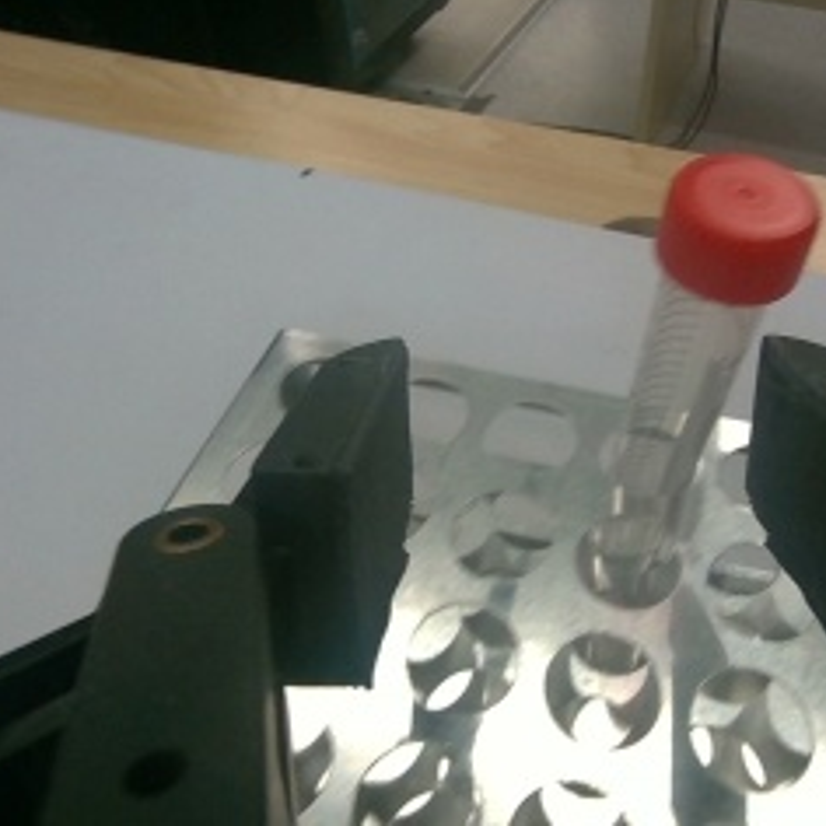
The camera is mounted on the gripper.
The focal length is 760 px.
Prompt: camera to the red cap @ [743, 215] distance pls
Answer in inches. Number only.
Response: 3.9

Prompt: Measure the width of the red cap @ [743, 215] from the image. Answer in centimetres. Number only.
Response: 2.0

